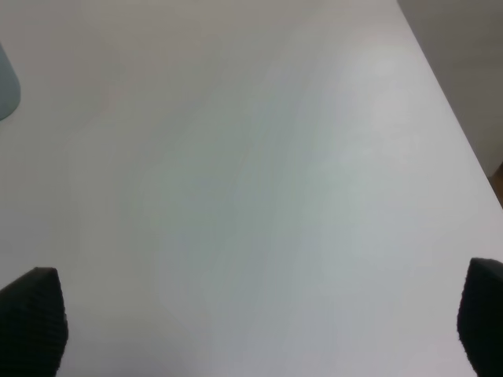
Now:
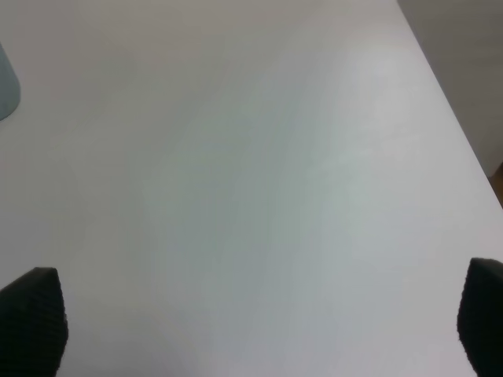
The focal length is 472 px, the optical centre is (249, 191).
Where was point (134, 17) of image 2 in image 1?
[134, 17]
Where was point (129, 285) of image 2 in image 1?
[129, 285]
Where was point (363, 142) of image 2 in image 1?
[363, 142]
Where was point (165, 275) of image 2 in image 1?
[165, 275]
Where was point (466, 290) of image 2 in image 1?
on the gripper
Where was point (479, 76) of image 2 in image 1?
[479, 76]
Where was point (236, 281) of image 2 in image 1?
[236, 282]
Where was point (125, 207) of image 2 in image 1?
[125, 207]
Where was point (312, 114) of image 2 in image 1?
[312, 114]
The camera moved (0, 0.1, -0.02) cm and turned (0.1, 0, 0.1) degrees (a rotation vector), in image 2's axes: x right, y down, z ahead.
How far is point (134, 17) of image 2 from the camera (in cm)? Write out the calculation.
In image 1: (134, 17)
Lens distortion: small
Corrected for the turn = (134, 17) rotated by (-0.1, 0, -0.1) degrees = (134, 18)
Parallax in y = 18 - 17 = 1 px, too small to triangulate
Depth by eye ≈ 56.6 cm
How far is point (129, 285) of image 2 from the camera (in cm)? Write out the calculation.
In image 1: (129, 285)
Lens distortion: small
Corrected for the turn = (129, 285) rotated by (-0.1, 0, -0.1) degrees = (129, 286)
Parallax in y = 286 - 285 = 1 px, too small to triangulate
Depth by eye ≈ 35.2 cm
